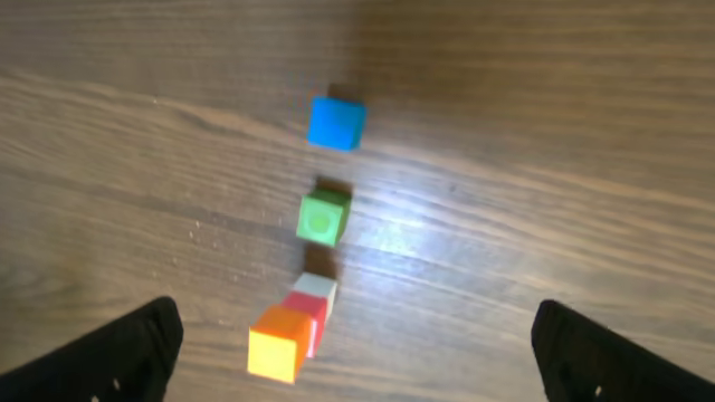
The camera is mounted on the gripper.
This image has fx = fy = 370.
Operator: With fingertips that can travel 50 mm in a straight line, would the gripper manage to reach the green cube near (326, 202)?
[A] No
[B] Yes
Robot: A
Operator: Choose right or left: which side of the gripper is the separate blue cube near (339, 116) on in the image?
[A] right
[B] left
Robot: B
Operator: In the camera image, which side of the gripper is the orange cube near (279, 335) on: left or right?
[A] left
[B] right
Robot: A
